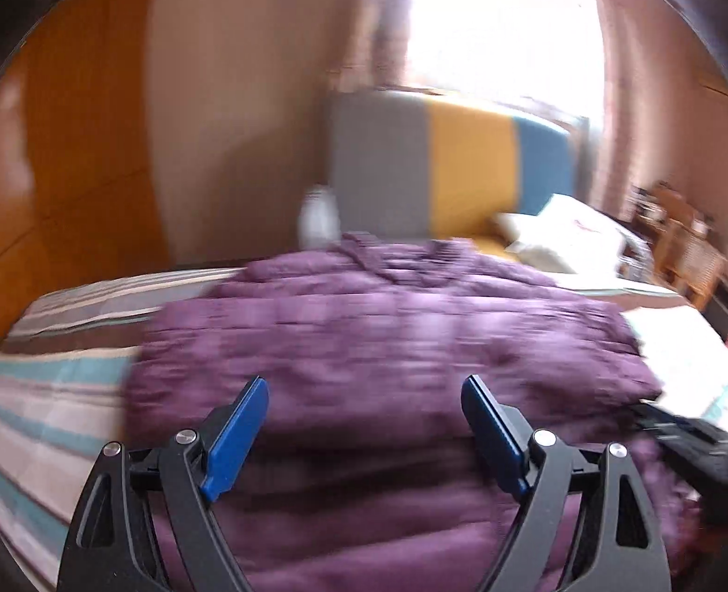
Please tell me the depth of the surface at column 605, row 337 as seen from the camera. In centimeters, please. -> 21.3 cm
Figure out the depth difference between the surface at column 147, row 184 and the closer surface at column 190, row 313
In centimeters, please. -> 83.2 cm
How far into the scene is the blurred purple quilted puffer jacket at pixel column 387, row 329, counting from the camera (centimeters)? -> 22.1 cm
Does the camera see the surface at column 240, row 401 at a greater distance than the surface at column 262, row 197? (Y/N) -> N
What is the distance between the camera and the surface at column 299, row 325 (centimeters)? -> 22.5 cm
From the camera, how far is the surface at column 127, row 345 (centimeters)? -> 26.5 cm
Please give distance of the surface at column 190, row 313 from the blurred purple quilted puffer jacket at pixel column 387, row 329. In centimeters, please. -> 18.6 cm
